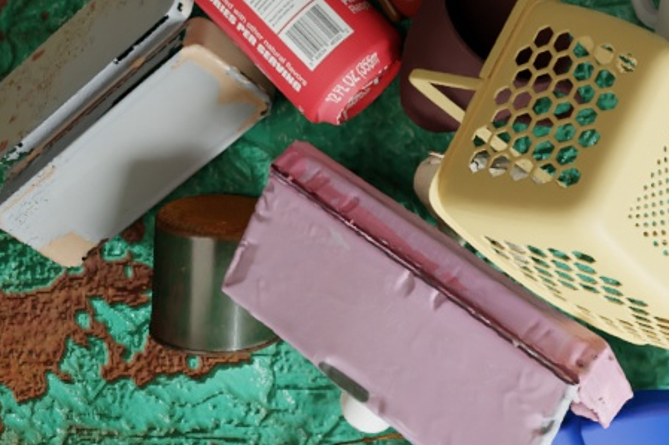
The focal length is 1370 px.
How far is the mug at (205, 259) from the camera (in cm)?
87.2
